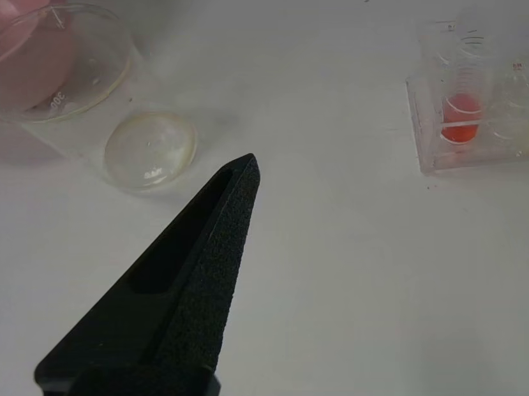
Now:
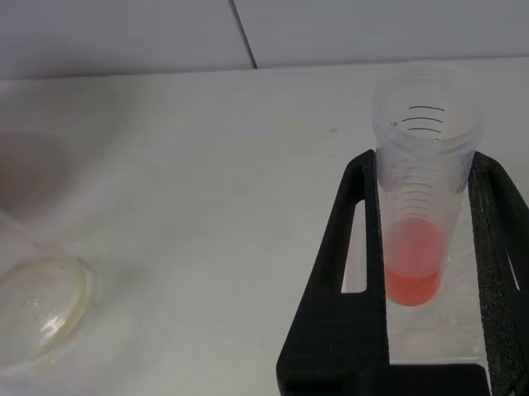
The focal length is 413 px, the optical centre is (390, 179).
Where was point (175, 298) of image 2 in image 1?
[267, 132]
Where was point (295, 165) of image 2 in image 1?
[339, 27]
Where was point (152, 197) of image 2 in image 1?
[222, 59]
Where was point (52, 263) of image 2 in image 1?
[157, 113]
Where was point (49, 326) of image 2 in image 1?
[174, 157]
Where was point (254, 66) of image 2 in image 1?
out of view
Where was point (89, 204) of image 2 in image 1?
[167, 68]
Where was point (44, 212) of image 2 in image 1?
[131, 76]
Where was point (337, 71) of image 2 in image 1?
out of view
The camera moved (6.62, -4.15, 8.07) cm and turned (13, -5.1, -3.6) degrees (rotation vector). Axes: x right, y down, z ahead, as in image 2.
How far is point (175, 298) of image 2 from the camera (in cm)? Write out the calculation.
Same point in image 1: (267, 132)
Lens distortion: small
Corrected for the turn = (267, 132) rotated by (-13, 5.1, 3.6) degrees = (307, 220)
Parallax in x = 307 - 175 = 132 px
Pixels from centre = 307 - 390 = -83 px
Depth = (focal length * move right - pixels from centre * move ahead) / parallax = (413 * 6.62 - (-83) * 8.07) / 132 = (2734.06 - (-669.81)) / 132 = 3403.87 / 132 = 25.8 cm
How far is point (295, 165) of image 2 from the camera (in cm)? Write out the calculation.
Same point in image 1: (339, 27)
Lens distortion: small
Corrected for the turn = (339, 27) rotated by (-13, 5.1, 3.6) degrees = (384, 126)
Parallax in x = 384 - 295 = 89 px
Pixels from centre = 384 - 390 = -6 px
Depth = (focal length * move right - pixels from centre * move ahead) / parallax = (413 * 6.62 - (-6) * 8.07) / 89 = (2734.06 - (-48.42)) / 89 = 2782.48 / 89 = 31.3 cm
